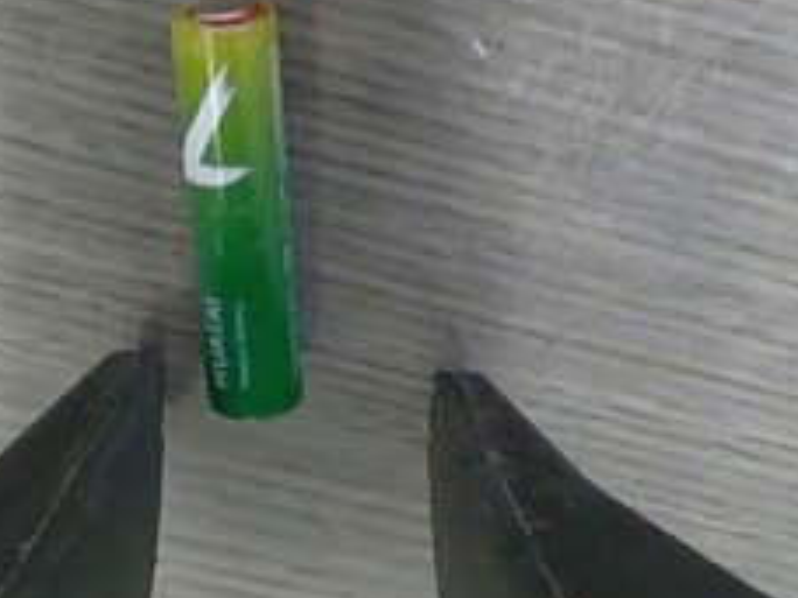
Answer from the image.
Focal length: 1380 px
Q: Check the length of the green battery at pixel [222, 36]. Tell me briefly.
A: Looks like 1.7 inches.
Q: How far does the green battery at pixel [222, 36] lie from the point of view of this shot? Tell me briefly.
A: Estimated at 5.0 inches.
